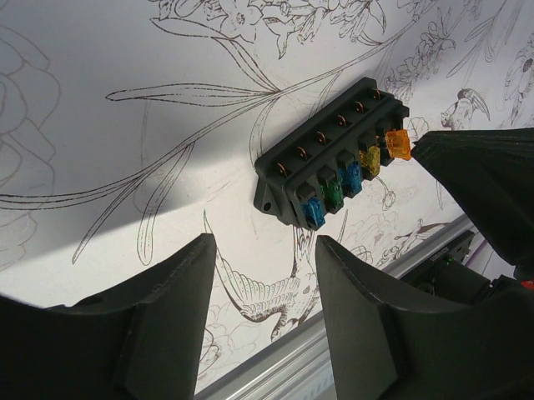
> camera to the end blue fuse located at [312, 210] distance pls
0.175 meters
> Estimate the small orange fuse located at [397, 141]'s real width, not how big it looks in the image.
0.012 meters
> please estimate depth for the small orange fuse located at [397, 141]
0.189 meters
